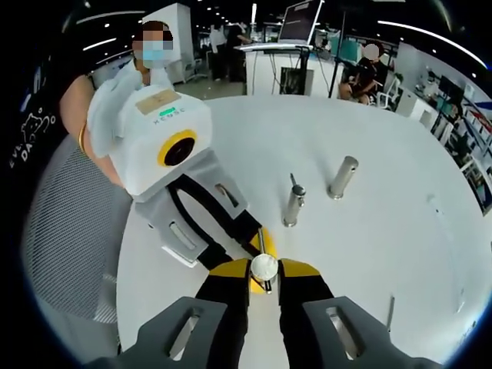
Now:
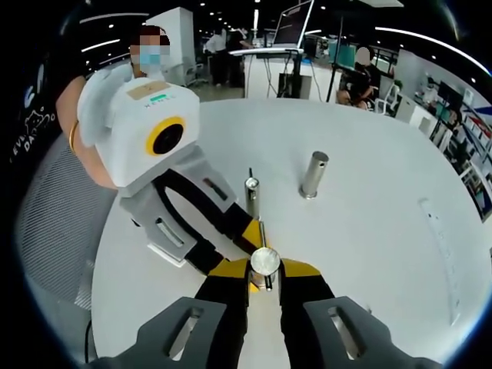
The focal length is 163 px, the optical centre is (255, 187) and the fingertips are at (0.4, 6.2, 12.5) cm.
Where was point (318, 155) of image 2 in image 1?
[349, 160]
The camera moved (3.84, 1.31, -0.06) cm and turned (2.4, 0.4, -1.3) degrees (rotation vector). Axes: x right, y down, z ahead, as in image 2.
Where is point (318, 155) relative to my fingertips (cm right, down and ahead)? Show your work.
Match in image 1: (349, 160)
Lens distortion: too large to triangulate
Depth by eye ≈ 17.0 cm
Right of the camera ≈ 7.0 cm
Down from the camera ≈ -3.5 cm
From the fingertips = (right, down, depth) - fingertips = (7.0, -3.5, 17.0) - (0.4, 6.2, 12.5) = (6.6, -9.7, 4.5) cm
Would the fingertips close on that exact spot? no
